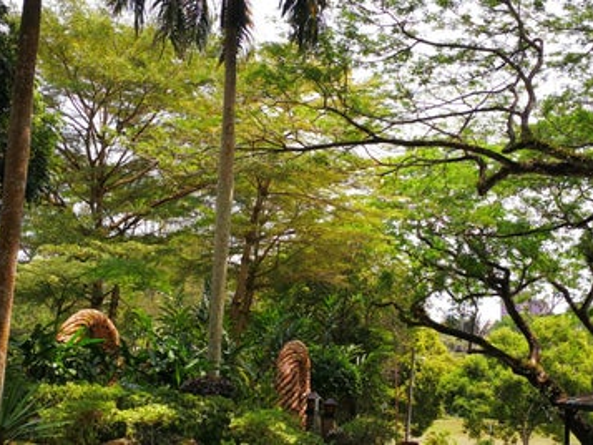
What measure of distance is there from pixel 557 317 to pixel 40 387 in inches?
813

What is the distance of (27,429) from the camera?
280 inches

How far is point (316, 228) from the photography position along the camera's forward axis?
57.0ft

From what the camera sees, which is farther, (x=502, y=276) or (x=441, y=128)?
(x=502, y=276)

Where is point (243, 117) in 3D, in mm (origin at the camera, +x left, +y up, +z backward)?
(967, 1924, -14061)

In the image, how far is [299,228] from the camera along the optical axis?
17.7 metres

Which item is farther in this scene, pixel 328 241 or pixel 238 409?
pixel 328 241

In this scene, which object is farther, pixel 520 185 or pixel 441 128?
pixel 520 185

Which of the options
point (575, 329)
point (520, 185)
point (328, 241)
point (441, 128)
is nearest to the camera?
point (441, 128)

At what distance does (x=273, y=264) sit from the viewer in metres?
18.6

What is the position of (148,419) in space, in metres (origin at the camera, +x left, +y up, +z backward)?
(1.46, -1.95, -7.65)

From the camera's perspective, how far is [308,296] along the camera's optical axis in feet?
66.4

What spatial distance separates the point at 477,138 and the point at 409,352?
32.6 ft

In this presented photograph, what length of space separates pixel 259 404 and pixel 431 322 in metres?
5.21

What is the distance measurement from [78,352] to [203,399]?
2205 mm

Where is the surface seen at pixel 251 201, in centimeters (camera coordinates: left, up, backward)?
(108, 50, -1859)

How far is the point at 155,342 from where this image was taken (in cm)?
1106

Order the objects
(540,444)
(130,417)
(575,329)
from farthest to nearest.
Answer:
(540,444) > (575,329) > (130,417)

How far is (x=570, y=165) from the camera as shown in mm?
7779

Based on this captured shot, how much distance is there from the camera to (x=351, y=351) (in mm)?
16059

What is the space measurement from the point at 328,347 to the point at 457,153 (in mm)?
5076

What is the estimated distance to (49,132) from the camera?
1068cm

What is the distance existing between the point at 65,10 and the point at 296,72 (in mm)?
12070
